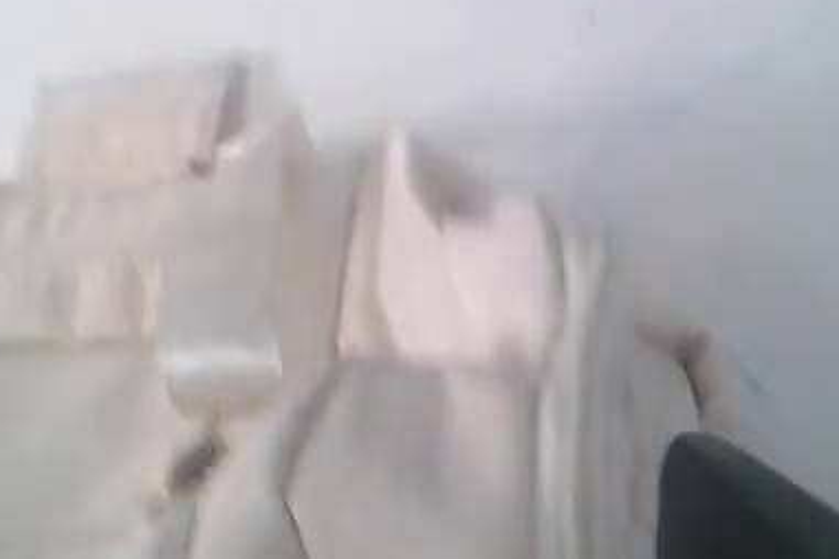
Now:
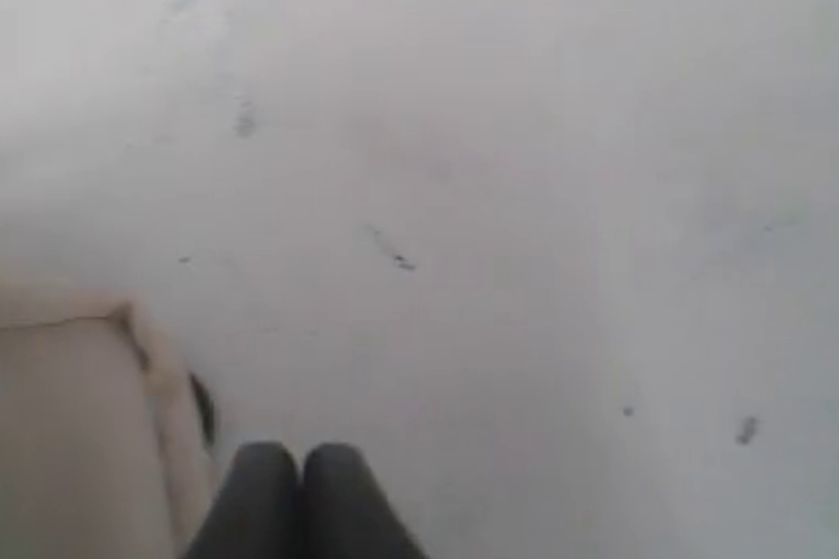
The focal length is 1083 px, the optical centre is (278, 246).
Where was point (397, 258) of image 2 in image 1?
[746, 374]
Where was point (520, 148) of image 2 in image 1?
out of view
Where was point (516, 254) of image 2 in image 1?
out of view
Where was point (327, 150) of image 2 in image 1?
[680, 272]
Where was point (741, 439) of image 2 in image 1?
out of view
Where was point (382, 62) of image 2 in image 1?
[742, 202]
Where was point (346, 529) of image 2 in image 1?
on the gripper
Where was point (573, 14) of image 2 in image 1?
out of view
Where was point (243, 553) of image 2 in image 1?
on the gripper
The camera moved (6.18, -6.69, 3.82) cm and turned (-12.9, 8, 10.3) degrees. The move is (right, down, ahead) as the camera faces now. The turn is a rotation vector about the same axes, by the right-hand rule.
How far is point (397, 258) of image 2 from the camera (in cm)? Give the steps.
Same point in image 1: (746, 374)
Lens distortion: small
Without the rotation = (746, 374) rotated by (12.9, -8, -10.3) degrees = (571, 61)
Shift in y = 61 − 258 = -197 px
Pixels from centre = 61 − 246 = -185 px
Depth = (focal length × move down − pixels from centre × move ahead) / shift = (1083 × (-6.69) − (-185) × 3.82) / (-197) = (-7245.27 − (-706.7)) / (-197) = -6538.57 / (-197) = 33.2 cm
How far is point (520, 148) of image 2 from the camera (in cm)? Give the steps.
Same point in image 1: out of view, so can't triangulate
Estimated depth ≈ 32.0 cm
